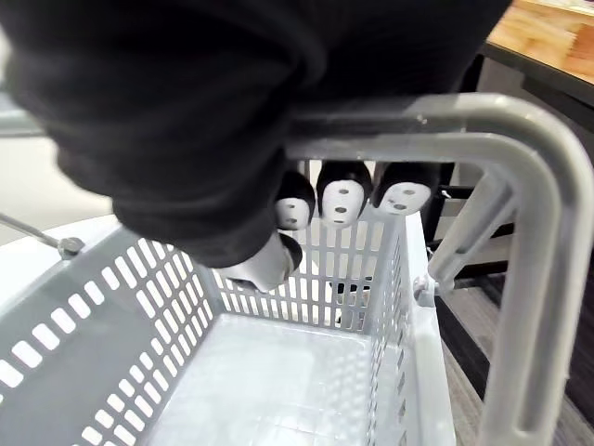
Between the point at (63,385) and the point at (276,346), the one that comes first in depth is the point at (63,385).
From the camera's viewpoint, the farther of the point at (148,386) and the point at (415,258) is the point at (148,386).
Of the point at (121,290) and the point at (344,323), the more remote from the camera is the point at (344,323).
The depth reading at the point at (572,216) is five centimetres.
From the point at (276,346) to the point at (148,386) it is fourteen centimetres.
